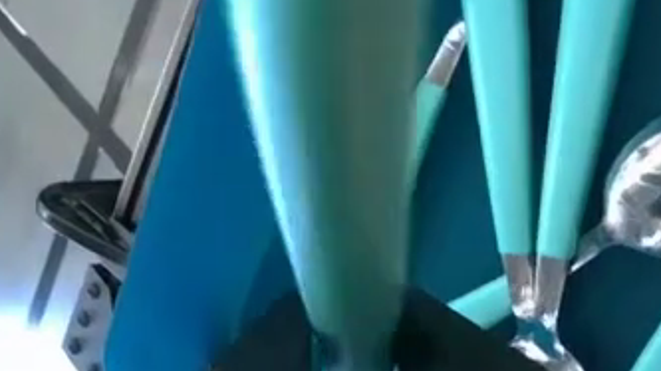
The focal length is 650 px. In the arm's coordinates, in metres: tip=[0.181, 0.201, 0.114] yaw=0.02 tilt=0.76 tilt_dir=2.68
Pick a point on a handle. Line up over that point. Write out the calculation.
Handle: at (348, 344)
Where the gripper would land: (563, 259)
Gap right in the image ≈ 0.011 m, ignoring height (the point only appears left of the landing spot because of the viewpoint)
Gap up in the image ≈ 0.000 m
Image right, in the arm's axes = (cos(yaw), sin(yaw)) = (cos(0.02), sin(0.02)) = (1.000, 0.020)
Image up, in the arm's axes = (-sin(yaw), cos(yaw)) = (-0.020, 1.000)
Move = gap right × image right + gap up × image up = 0.011 × (1.000, 0.020) + 0.000 × (-0.020, 1.000) = (0.011, 0.000) m
Target = tip + move = (0.181, 0.201) + (0.011, 0.000) = (0.192, 0.201) m
Length of the move = √(0.011² + 0.000²) = 0.011 m
Lined up before the move (within 0.02 m)? 0.011 < 0.02, so yes
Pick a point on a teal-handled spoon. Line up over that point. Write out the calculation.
Teal-handled spoon: at (310, 76)
Where the gripper would land: (563, 259)
Gap right in the image ≈ 0.024 m, ignoring height (the point only appears left of the landing spot because of the viewpoint)
Gap up in the image ≈ 0.033 m
Image right, in the arm's axes = (cos(yaw), sin(yaw)) = (cos(0.02), sin(0.02)) = (1.000, 0.020)
Image up, in the arm's axes = (-sin(yaw), cos(yaw)) = (-0.020, 1.000)
Move = gap right × image right + gap up × image up = 0.024 × (1.000, 0.020) + 0.033 × (-0.020, 1.000) = (0.023, 0.033) m
Target = tip + move = (0.181, 0.201) + (0.023, 0.033) = (0.204, 0.234) m
Length of the move = √(0.023² + 0.033²) = 0.040 m
Lined up before the move (within 0.02 m)? 0.040 ≥ 0.02, so no
